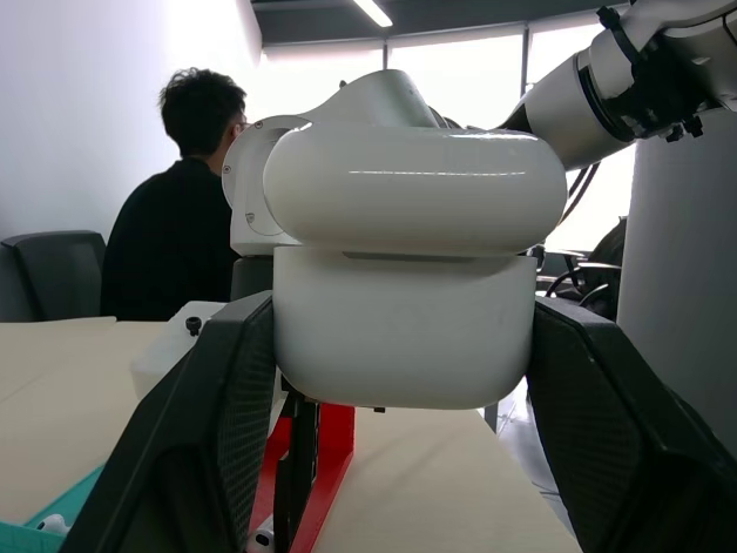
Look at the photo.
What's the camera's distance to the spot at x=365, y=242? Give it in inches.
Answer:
3.1 inches
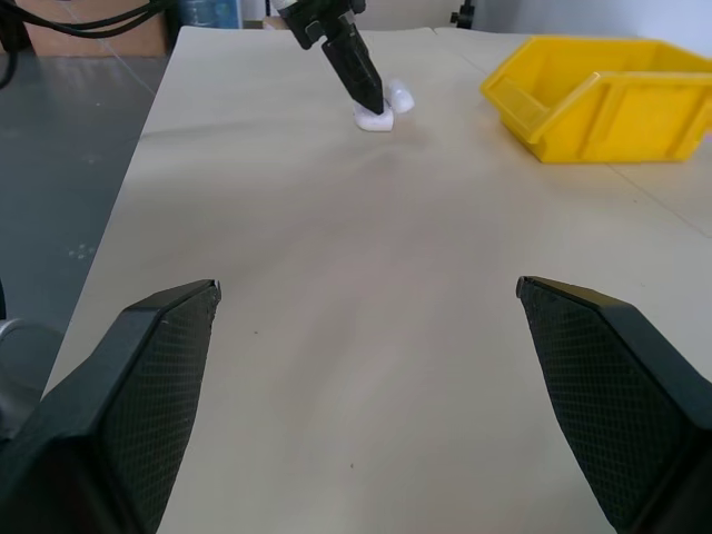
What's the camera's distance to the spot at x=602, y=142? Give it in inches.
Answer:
15.5 inches
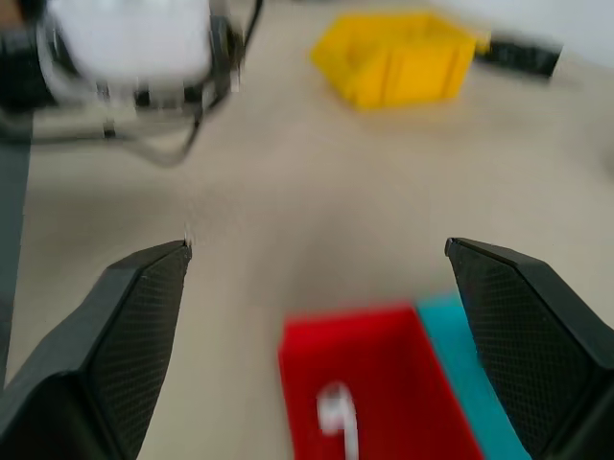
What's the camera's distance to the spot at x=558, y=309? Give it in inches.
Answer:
2.5 inches
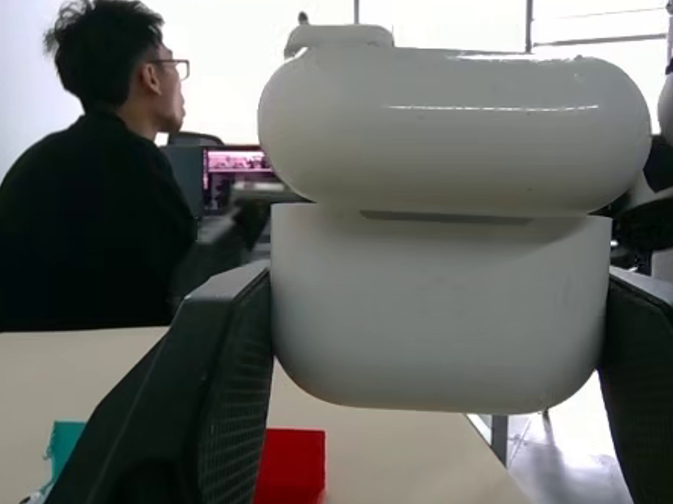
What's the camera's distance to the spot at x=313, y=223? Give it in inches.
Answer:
3.4 inches
